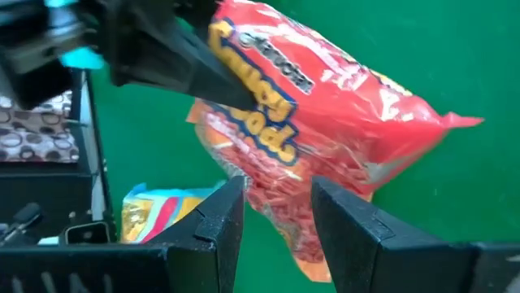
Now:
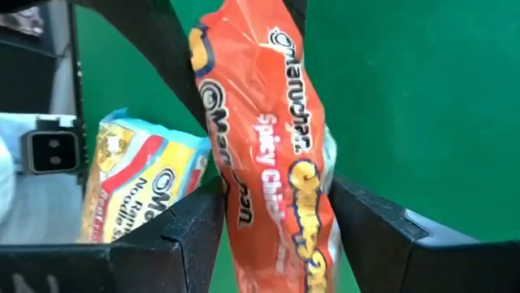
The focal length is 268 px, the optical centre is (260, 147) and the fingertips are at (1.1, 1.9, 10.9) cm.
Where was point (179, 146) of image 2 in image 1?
[193, 200]
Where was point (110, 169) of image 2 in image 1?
[136, 238]
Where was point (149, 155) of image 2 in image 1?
[168, 215]
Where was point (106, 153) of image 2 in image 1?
[131, 224]
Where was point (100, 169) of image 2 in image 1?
[127, 240]
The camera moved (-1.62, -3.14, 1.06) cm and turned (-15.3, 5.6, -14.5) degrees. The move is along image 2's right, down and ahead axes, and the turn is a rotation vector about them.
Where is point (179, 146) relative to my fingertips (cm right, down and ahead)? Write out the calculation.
In image 1: (193, 200)
Lens distortion: small
With the camera's turn undone = (193, 200) rotated by (15.3, -5.6, 14.5) degrees = (163, 107)
Disparity in y = 107 - 146 = -39 px
Pixels from centre = 107 - 147 = -40 px
Depth = (focal length * move down - pixels from centre * move ahead) / disparity = (268 * (-3.14) - (-40) * 1.06) / (-39) = (-841.52 - (-42.4)) / (-39) = -799.12 / (-39) = 20.5 cm
Right of the camera = (x - centre x) * depth / focal length = (179 - 260) * 20.5 / 268 = -6.2 cm
Down from the camera = (y - centre y) * depth / focal length = (146 - 147) * 20.5 / 268 = -0.1 cm
Offset = (right, down, depth) - fingertips = (-6.2, -0.1, 20.5) - (1.1, 1.9, 10.9) = (-7.3, -2.0, 9.6) cm
Would the fingertips close on that exact spot? no
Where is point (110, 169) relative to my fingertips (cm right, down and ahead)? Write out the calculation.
In image 1: (136, 238)
Lens distortion: small
With the camera's turn undone = (136, 238) rotated by (15.3, -5.6, 14.5) degrees = (98, 129)
Disparity in y = 129 - 169 = -40 px
Pixels from centre = 129 - 147 = -18 px
Depth = (focal length * move down - pixels from centre * move ahead) / disparity = (268 * (-3.14) - (-18) * 1.06) / (-40) = (-841.52 - (-19.08)) / (-40) = -822.44 / (-40) = 20.6 cm
Right of the camera = (x - centre x) * depth / focal length = (110 - 260) * 20.6 / 268 = -11.5 cm
Down from the camera = (y - centre y) * depth / focal length = (169 - 147) * 20.6 / 268 = 1.7 cm
Offset = (right, down, depth) - fingertips = (-11.5, 1.7, 20.6) - (1.1, 1.9, 10.9) = (-12.6, -0.2, 9.7) cm
Would the fingertips close on that exact spot? no
